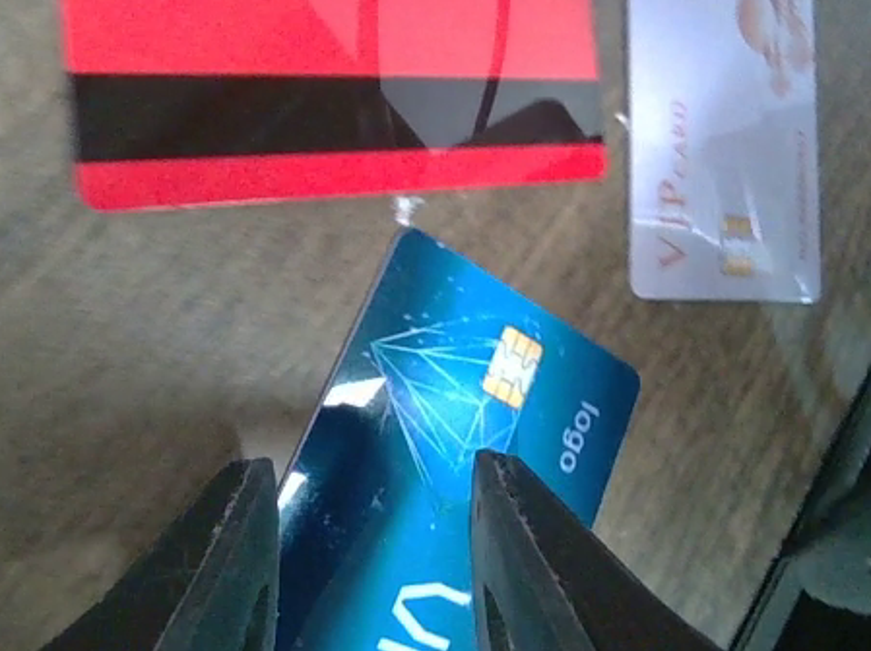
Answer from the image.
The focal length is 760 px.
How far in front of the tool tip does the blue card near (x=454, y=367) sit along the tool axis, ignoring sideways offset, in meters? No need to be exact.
0.02 m
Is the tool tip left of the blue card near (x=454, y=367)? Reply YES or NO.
YES
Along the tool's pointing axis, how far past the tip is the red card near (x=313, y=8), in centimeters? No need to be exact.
4 cm
